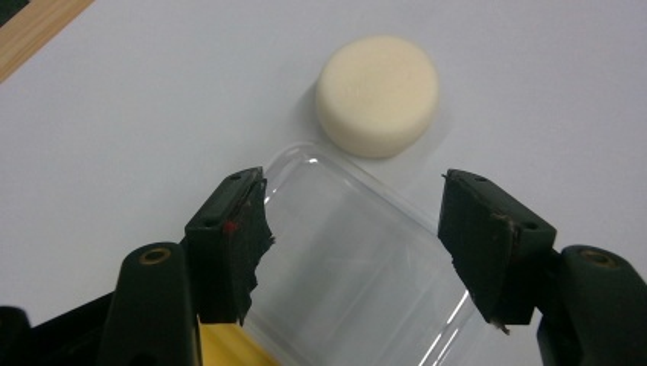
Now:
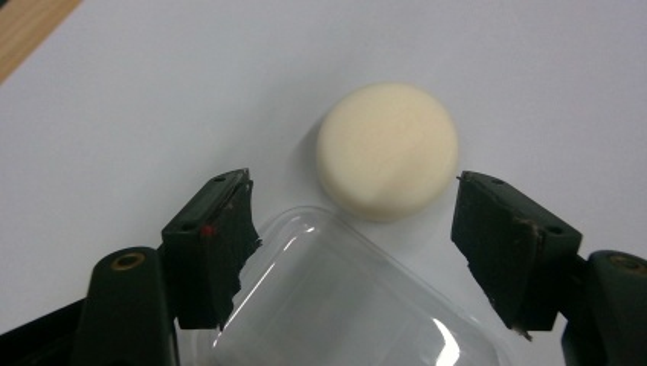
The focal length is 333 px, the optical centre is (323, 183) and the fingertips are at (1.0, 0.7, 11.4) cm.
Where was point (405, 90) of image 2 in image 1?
[393, 43]
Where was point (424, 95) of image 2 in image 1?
[411, 47]
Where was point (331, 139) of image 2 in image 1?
[328, 88]
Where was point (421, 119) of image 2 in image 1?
[408, 65]
